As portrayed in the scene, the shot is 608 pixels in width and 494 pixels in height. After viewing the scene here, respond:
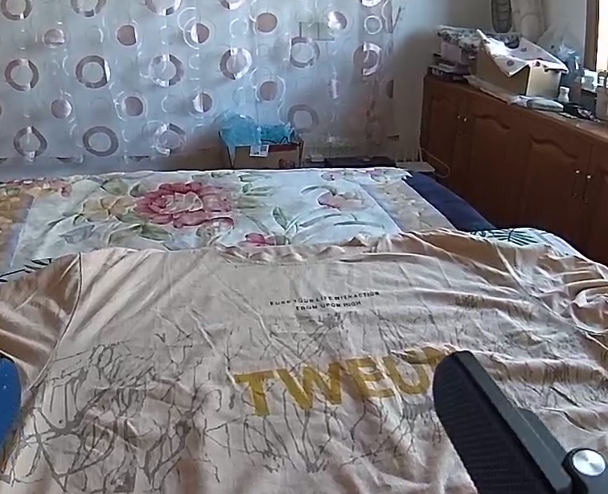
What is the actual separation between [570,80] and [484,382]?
2.07 m

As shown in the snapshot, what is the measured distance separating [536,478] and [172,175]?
1.47 metres

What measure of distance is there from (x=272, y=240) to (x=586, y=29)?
5.457ft

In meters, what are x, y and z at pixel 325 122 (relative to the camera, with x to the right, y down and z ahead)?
(0.103, -0.556, 2.207)

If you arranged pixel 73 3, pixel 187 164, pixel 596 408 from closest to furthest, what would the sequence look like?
1. pixel 596 408
2. pixel 73 3
3. pixel 187 164

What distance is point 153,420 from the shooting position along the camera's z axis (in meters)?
0.30

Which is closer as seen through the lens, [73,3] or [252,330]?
[252,330]

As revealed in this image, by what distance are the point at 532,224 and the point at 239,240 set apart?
1186 mm

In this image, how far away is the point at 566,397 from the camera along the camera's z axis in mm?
339

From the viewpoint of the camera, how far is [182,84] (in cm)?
196.4

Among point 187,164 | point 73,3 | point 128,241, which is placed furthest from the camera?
point 187,164

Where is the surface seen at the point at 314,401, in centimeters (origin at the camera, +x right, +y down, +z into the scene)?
(0.9, 10.7, 33.4)

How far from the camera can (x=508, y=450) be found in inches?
3.16

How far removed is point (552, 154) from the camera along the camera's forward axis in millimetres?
1596

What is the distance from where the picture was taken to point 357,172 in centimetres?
160.5

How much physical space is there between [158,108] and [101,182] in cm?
74.4

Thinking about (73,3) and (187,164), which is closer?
(73,3)

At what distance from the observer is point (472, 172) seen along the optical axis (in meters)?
2.06

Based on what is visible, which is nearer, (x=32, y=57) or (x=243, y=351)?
(x=243, y=351)

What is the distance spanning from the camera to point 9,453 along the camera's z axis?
0.25 m

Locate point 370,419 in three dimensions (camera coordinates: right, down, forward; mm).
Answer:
(47, 115, 321)

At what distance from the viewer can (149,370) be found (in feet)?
1.13

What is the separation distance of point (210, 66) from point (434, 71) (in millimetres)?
1060
